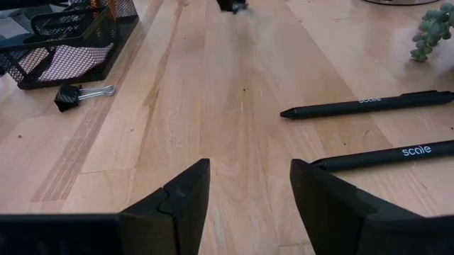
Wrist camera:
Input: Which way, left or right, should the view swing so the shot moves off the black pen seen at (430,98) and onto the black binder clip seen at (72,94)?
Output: left
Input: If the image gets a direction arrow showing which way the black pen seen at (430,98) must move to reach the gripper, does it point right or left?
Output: left
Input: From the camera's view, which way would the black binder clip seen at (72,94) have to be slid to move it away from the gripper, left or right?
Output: left
